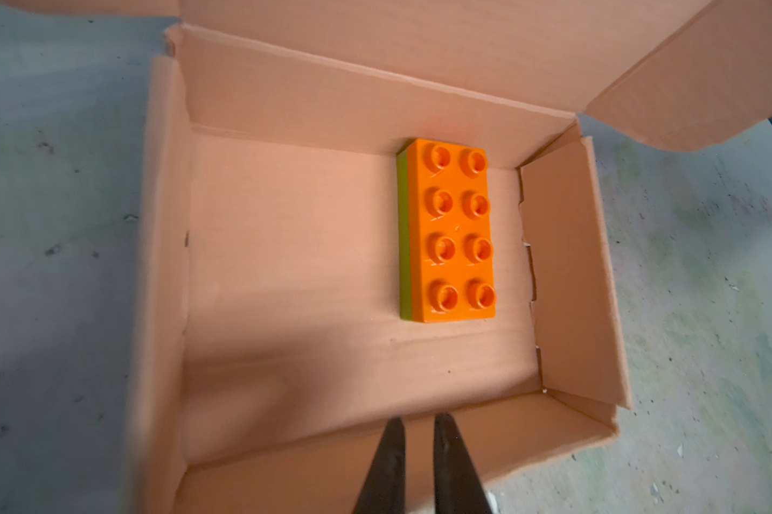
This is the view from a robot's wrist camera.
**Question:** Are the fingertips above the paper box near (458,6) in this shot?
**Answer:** No

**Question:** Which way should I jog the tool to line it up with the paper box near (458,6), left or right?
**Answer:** Right

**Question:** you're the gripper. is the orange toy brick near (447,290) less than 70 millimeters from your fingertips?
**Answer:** Yes

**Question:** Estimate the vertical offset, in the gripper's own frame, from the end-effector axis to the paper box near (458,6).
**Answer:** Up: 92 millimeters

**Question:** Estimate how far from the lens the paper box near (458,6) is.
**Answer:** 96 millimeters

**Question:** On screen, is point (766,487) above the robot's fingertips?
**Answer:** No

